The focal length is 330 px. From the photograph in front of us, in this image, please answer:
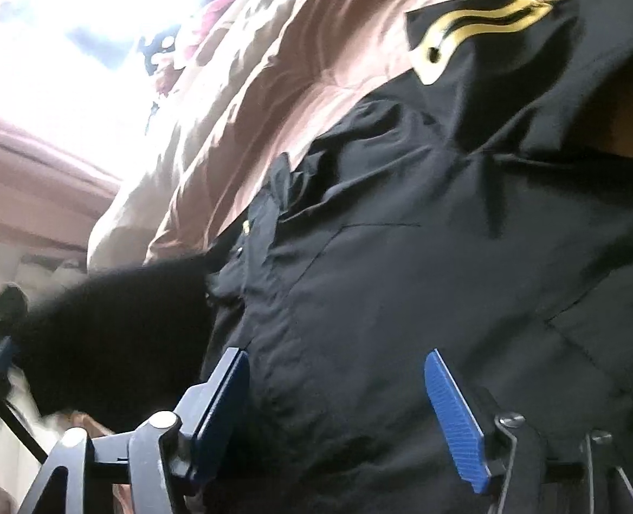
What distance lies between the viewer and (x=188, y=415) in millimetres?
82

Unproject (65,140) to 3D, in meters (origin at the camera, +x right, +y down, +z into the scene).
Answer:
(-1.130, -0.521, 1.121)

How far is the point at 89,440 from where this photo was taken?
6.8cm

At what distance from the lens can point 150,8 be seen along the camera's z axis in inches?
51.86

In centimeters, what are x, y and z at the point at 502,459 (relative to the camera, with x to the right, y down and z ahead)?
(4.4, 4.9, 6.1)

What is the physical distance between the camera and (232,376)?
4.08 inches

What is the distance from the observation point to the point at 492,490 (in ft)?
0.19

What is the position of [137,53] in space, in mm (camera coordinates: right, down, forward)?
(-1055, -1177, 1484)

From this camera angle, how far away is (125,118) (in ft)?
4.56

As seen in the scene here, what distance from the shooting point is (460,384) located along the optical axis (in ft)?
0.29

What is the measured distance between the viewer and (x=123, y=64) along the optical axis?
1496 mm

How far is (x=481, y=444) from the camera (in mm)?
66

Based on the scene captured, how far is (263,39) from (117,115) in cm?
124.8

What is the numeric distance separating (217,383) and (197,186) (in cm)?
56.0

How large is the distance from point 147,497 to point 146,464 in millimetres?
10
